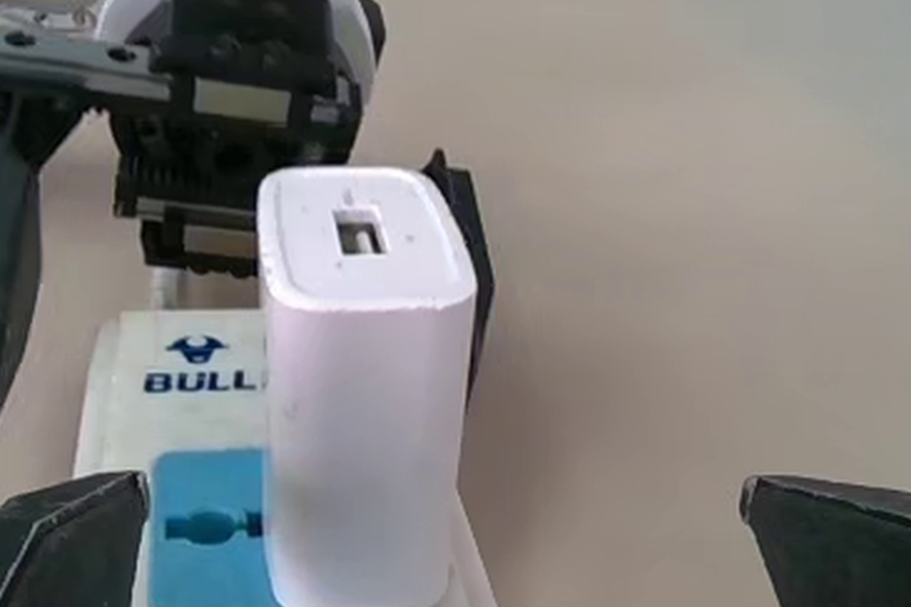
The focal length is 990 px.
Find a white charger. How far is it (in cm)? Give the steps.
Position in the image: (367, 272)
Edge pixels: (266, 395), (463, 391)
Size in pixels = √((463 − 266)² + (395 − 391)²) = 197 px
Actual size ≈ 2.3 cm
Depth = focal length × actual size ÷ size in pixels = 990 × 2.3 ÷ 197 = 11.6 cm
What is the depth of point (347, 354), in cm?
11.1
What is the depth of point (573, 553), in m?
0.178
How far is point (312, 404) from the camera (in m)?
0.115
